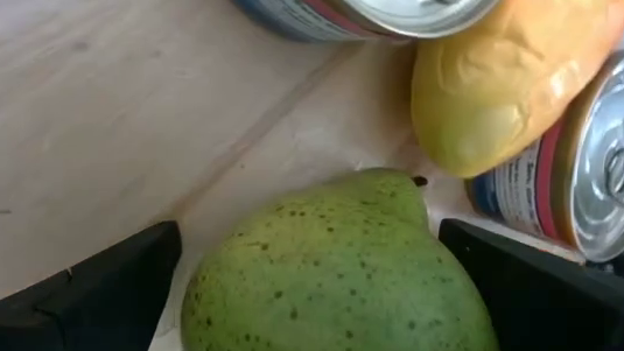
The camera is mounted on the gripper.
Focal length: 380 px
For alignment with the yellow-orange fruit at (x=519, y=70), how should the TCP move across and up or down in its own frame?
Right 2.3 inches / up 1.8 inches
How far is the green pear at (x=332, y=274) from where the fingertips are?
Around 1.6 inches
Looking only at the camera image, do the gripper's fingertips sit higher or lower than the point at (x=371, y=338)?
Higher
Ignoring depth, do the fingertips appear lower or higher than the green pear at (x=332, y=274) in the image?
Higher
